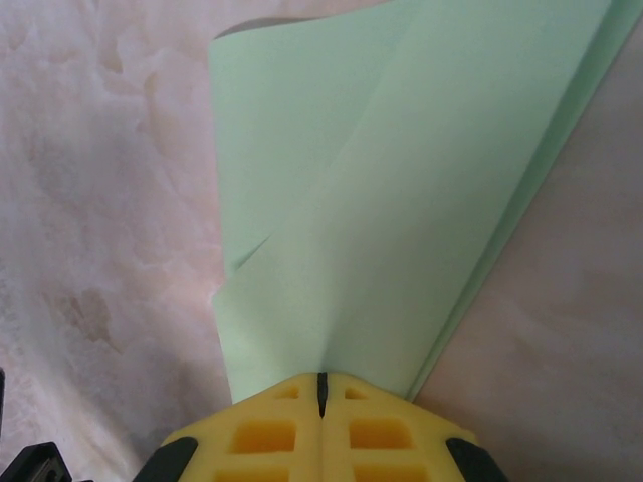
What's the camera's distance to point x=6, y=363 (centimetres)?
Somewhere near 29.1 centimetres.
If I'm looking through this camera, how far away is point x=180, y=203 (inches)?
Maybe 4.5 inches.
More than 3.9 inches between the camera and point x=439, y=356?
no
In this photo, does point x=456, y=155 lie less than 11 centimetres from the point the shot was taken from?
yes
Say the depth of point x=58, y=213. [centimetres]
Point x=58, y=213 sits about 17.0 centimetres away.
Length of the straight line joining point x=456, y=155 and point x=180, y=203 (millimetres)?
About 81 millimetres apart.
